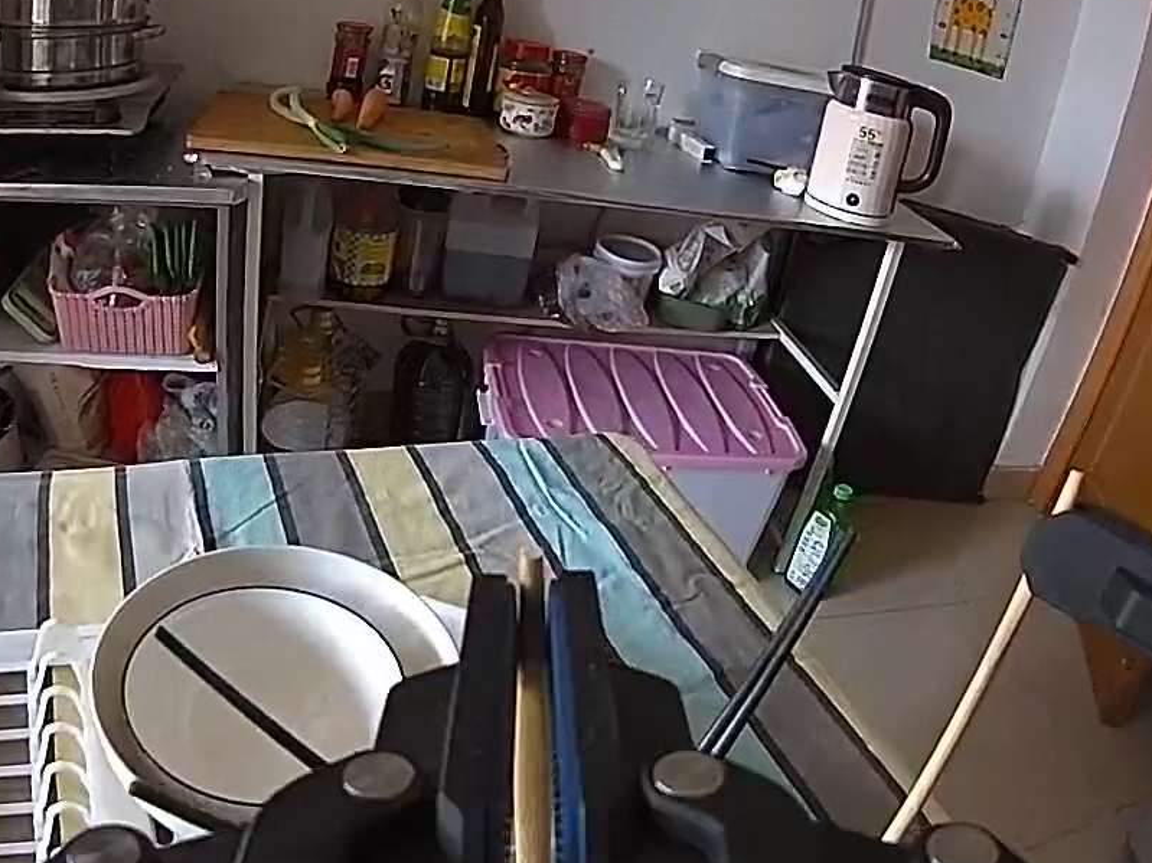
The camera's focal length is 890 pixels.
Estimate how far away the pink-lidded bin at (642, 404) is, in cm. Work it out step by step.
Real size ≈ 57.2 cm
Edge pixels: (497, 339), (783, 479)
Apparent size = √((783 - 497)² + (479 - 339)²) = 318 px
Distance = focal length · real size / apparent size = 890 · 57.2 / 318 = 160.1 cm
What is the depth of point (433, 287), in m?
1.59
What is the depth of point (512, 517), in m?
0.58
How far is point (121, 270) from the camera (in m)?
1.15
